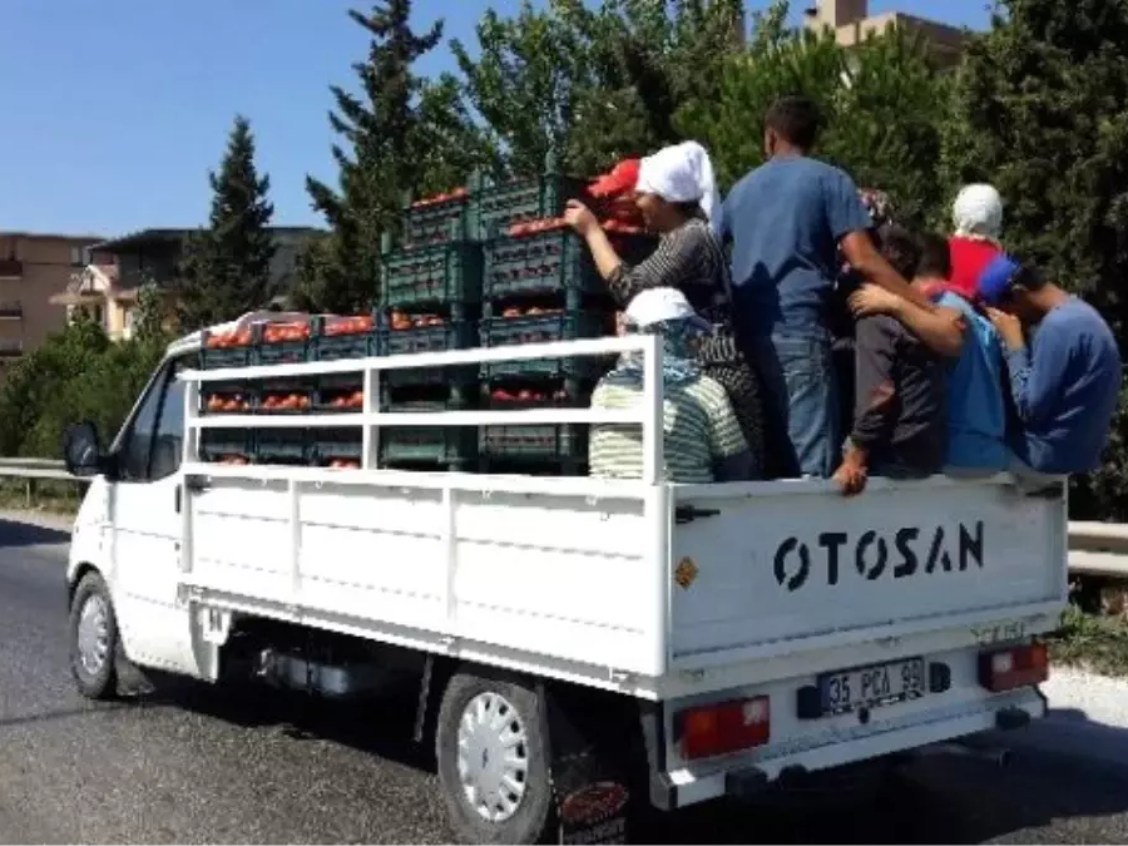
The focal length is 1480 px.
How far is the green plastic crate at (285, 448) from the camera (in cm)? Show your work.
Endpoints: (255, 446), (309, 446)
Physical span ≈ 23.5 cm
Apparent span = 309 − 255 = 54 px
Depth = focal length × physical span / apparent span = 1480 × 23.5 / 54 = 644.1 cm
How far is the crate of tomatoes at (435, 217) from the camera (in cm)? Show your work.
Endpoints: (401, 217), (469, 217)
Physical span ≈ 28.8 cm
Apparent span = 469 − 401 = 68 px
Depth = focal length × physical span / apparent span = 1480 × 28.8 / 68 = 626.8 cm
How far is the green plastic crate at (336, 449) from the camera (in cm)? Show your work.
Endpoints: (311, 446), (362, 446)
Physical span ≈ 21.3 cm
Apparent span = 362 − 311 = 51 px
Depth = focal length × physical span / apparent span = 1480 × 21.3 / 51 = 618.1 cm
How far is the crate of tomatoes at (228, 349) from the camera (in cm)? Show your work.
Endpoints: (202, 348), (251, 348)
Physical span ≈ 24.2 cm
Apparent span = 251 − 202 = 49 px
Depth = focal length × physical span / apparent span = 1480 × 24.2 / 49 = 730.9 cm
